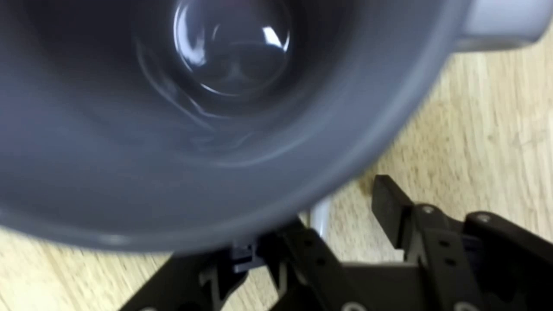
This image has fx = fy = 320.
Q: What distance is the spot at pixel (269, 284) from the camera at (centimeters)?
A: 19.2
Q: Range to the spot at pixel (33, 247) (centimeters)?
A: 18.4
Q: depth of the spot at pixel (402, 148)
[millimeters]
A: 171
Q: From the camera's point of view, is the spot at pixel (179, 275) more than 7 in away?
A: No.
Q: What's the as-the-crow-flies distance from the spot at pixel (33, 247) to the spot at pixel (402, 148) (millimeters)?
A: 217
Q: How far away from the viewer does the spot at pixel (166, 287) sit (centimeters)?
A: 8.4
